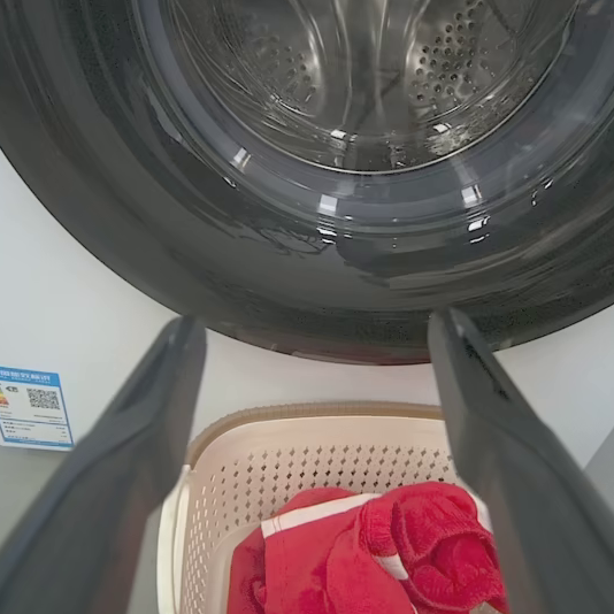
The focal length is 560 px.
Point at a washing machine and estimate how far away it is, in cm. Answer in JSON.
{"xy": [59, 336], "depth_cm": 42.0}
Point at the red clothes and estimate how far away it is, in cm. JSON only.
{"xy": [370, 576], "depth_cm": 33.9}
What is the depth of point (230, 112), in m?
0.353
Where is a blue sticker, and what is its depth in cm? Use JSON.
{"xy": [27, 405], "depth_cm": 46.5}
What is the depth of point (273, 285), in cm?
36.2
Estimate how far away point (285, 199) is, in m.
0.372
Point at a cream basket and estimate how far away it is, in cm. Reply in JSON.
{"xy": [301, 461], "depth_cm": 47.1}
